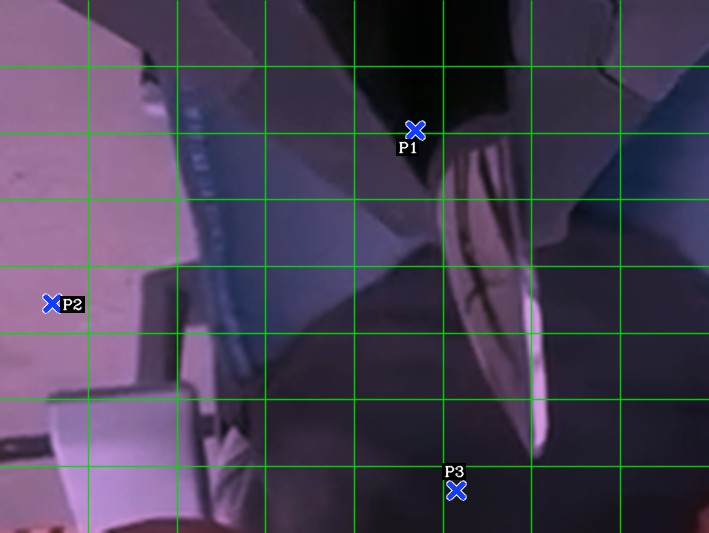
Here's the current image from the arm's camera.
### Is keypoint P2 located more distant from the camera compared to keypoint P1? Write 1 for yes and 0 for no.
1

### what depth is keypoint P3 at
About 25 inches.

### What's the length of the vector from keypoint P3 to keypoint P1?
~22 inches

